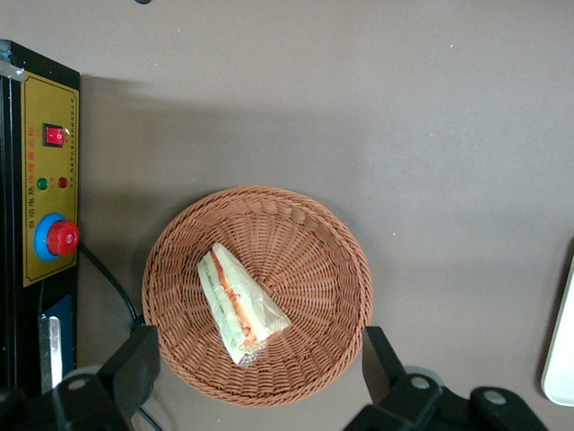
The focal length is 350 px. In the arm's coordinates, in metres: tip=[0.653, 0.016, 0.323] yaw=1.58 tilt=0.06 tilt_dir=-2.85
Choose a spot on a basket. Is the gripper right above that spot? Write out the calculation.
Basket: pixel (301, 255)
Going straight down, the gripper lands at: (282, 233)
Offset right in the image ≈ 0.025 m
Offset up in the image ≈ -0.030 m
Image right, in the arm's axes = (cos(yaw), sin(yaw)) = (cos(1.58), sin(1.58)) = (-0.009, 1.000)
Image up, in the arm's axes = (-sin(yaw), cos(yaw)) = (-1.000, -0.009)
Move = offset right × image right + offset up × image up = 0.025 × (-0.009, 1.000) + (-0.030) × (-1.000, -0.009) = (0.030, 0.025) m
Goal = tip + move = (0.653, 0.016) + (0.030, 0.025) = (0.683, 0.041) m
Distance to move = √(0.030² + 0.025²) = 0.039 m
Lined up (within 0.02 m)? 0.039 ≥ 0.02, so no
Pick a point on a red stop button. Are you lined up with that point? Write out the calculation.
Red stop button: pixel (63, 241)
Going straight down, the gripper lands at: (282, 233)
Offset right in the image ≈ -0.258 m
Offset up in the image ≈ 0.002 m
Image right, in the arm's axes = (cos(yaw), sin(yaw)) = (cos(1.58), sin(1.58)) = (-0.009, 1.000)
Image up, in the arm's axes = (-sin(yaw), cos(yaw)) = (-1.000, -0.009)
Move = offset right × image right + offset up × image up = -0.258 × (-0.009, 1.000) + 0.002 × (-1.000, -0.009) = (0.000, -0.258) m
Goal = tip + move = (0.653, 0.016) + (0.000, -0.258) = (0.653, -0.242) m
Distance to move = √(0.000² + (-0.258)²) = 0.258 m
Lined up (within 0.02 m)? 0.258 ≥ 0.02, so no
